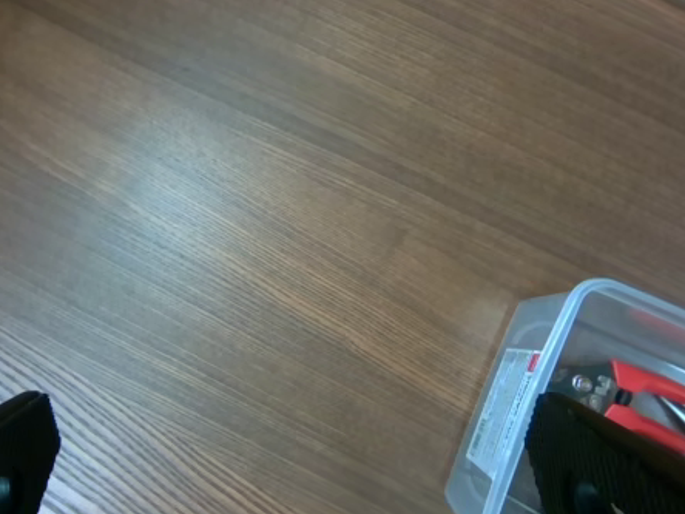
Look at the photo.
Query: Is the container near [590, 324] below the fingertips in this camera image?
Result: no
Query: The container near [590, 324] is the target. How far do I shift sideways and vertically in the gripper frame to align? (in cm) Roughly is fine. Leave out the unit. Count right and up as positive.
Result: (22, -15)
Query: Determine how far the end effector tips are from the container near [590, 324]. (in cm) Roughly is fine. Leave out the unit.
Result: 36
